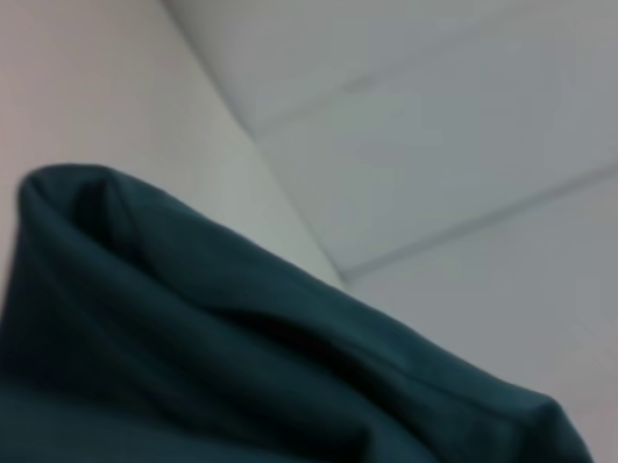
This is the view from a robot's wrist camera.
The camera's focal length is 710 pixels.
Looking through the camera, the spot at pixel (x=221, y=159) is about 33.0 in away.
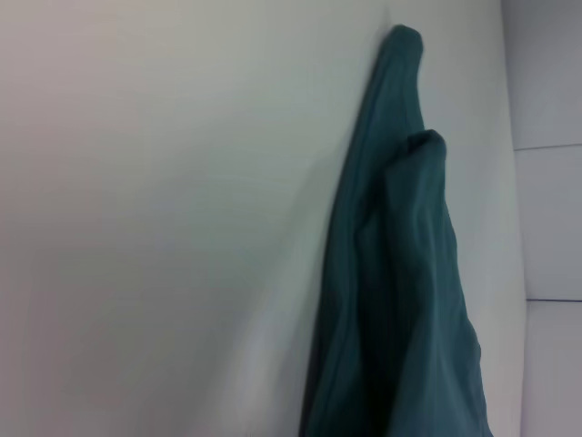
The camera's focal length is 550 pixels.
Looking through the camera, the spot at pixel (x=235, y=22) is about 5.9 in away.
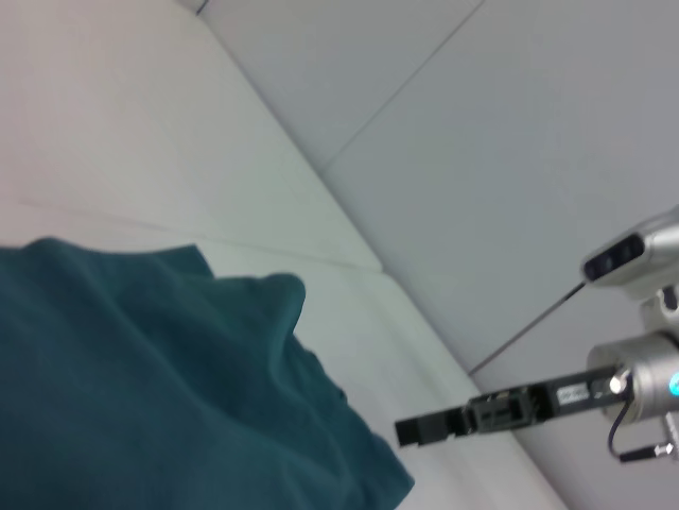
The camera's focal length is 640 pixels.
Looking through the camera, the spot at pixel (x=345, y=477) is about 17.7 in away.
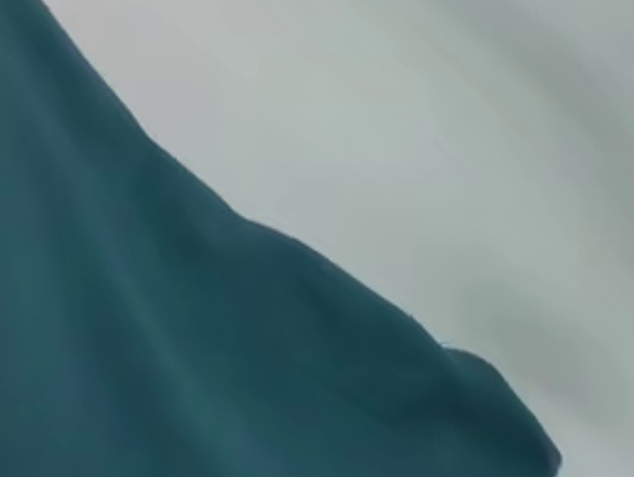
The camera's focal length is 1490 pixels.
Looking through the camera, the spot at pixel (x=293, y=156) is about 18.0 in away.
